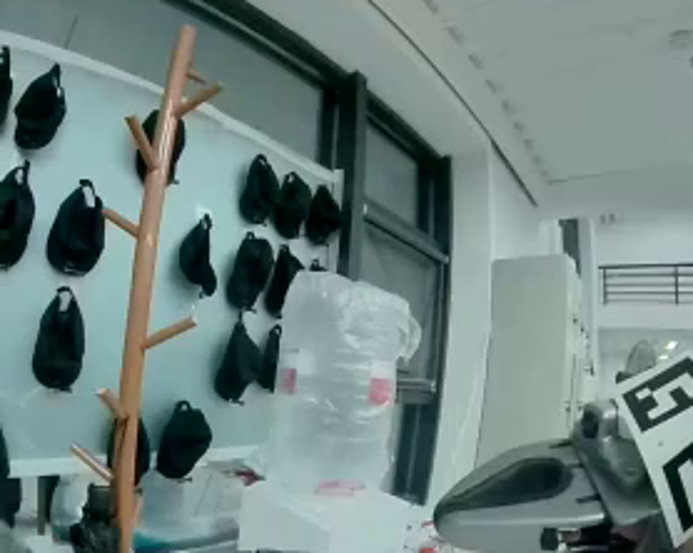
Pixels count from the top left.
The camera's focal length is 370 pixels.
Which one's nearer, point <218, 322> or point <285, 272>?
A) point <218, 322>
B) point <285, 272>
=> A
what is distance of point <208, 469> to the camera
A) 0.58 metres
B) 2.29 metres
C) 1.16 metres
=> C
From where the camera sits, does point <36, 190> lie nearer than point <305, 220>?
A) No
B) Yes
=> B
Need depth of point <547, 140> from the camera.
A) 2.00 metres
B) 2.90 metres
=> B
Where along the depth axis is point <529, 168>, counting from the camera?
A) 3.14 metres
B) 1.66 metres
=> A
